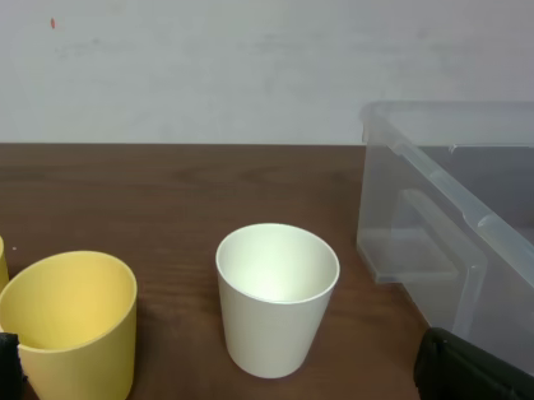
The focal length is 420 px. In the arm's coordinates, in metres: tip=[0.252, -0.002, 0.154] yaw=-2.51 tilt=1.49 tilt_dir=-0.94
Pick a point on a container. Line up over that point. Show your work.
Container: at (486, 172)
Where the gripper would land: below the picture
Offset right in the picture ≈ 0.256 m
Offset up in the picture ≈ 0.276 m
Picture right, in the arm's axes = (cos(yaw), sin(yaw)) = (cos(-2.51), sin(-2.51)) = (-0.807, -0.590)
Picture up, in the arm's axes = (-sin(yaw), cos(yaw)) = (0.590, -0.807)
Move = offset right × picture right + offset up × picture up = 0.256 × (-0.807, -0.590) + 0.276 × (0.590, -0.807) = (-0.044, -0.374) m
Target = tip + move = (0.252, -0.002) + (-0.044, -0.374) = (0.208, -0.376) m
Length of the move = √((-0.044)² + (-0.374)²) = 0.377 m
Lined up before moving (within 0.02 m)? 0.377 ≥ 0.02, so no
